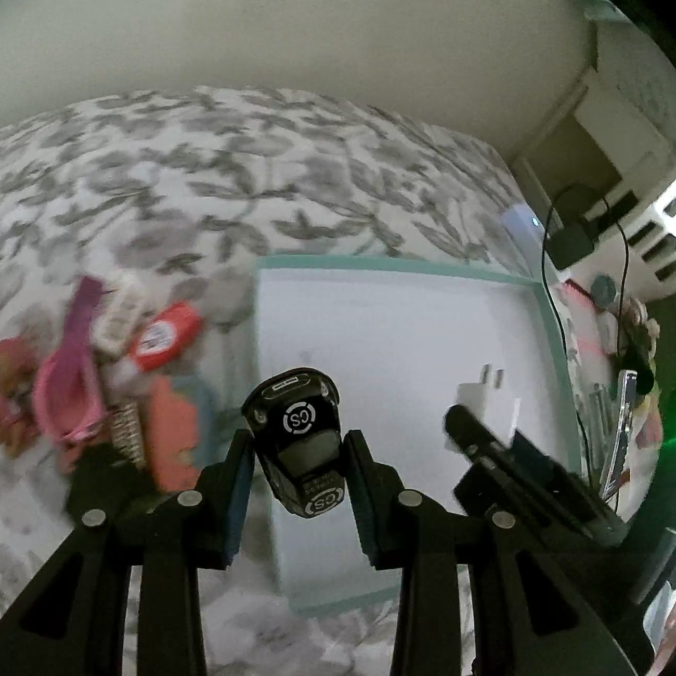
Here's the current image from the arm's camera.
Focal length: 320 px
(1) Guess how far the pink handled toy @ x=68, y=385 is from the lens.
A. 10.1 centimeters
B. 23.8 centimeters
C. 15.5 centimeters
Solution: C.
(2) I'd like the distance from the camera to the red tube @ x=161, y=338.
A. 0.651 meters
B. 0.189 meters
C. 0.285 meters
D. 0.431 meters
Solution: B.
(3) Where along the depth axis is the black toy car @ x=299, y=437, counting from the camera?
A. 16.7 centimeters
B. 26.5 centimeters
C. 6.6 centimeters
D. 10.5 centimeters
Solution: D.
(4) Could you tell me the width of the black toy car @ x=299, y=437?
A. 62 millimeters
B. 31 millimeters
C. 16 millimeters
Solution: B.
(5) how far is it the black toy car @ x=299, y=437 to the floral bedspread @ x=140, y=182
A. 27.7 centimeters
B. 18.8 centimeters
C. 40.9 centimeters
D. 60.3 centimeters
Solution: A.
